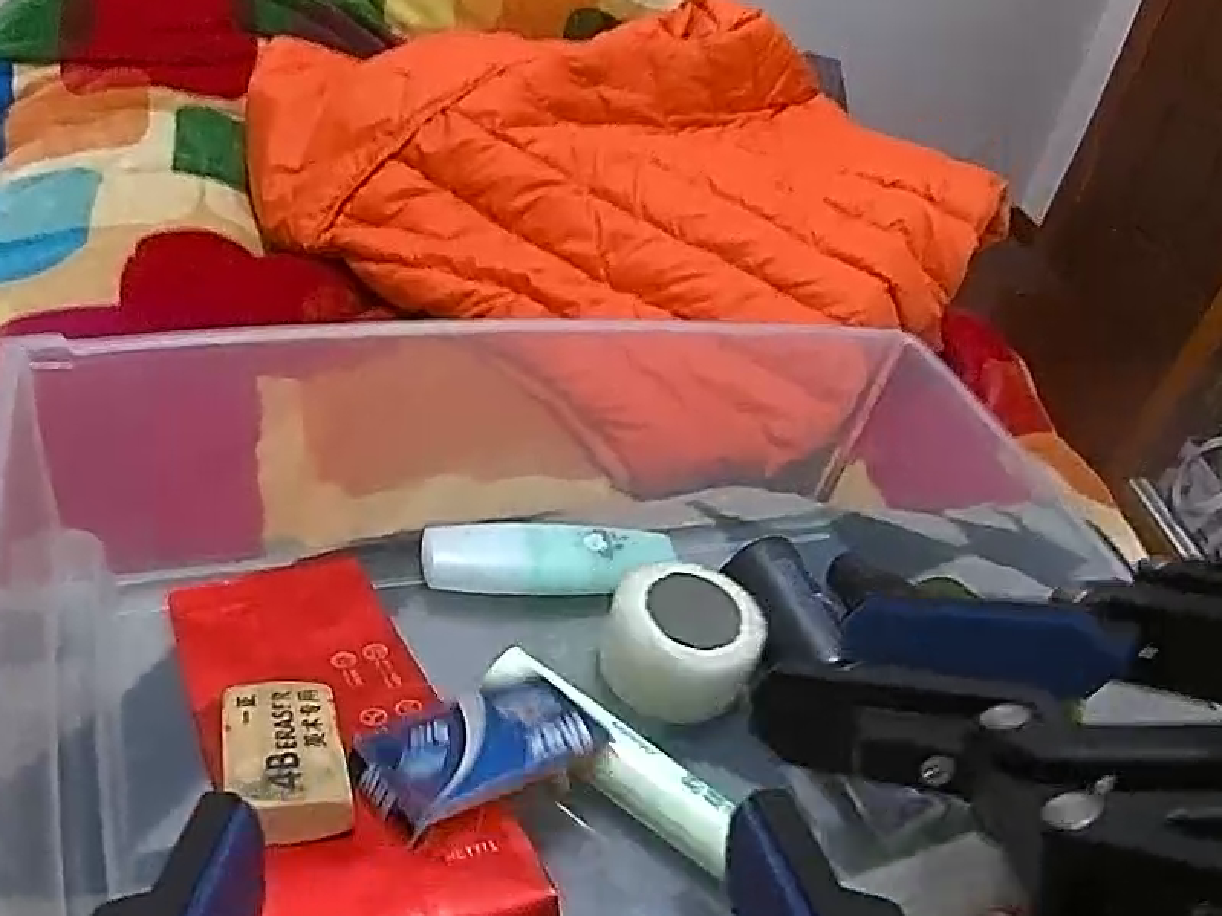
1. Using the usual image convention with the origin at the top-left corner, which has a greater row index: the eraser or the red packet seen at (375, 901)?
the red packet
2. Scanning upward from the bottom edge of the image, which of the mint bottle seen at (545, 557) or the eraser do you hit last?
the mint bottle
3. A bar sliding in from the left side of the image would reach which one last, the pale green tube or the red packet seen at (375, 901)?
the pale green tube
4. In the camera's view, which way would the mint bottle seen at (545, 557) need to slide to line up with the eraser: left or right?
left
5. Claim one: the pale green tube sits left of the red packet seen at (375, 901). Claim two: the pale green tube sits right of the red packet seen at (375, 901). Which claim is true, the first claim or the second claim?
the second claim
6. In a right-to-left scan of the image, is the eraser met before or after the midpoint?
after
